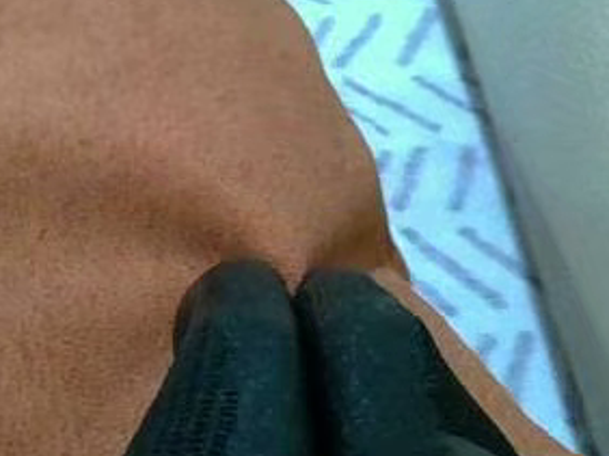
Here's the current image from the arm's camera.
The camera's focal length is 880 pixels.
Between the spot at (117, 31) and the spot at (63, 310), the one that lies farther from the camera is the spot at (117, 31).
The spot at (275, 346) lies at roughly 3.0 inches from the camera.
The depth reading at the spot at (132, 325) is 4.0 inches.
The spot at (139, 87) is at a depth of 4.7 inches.
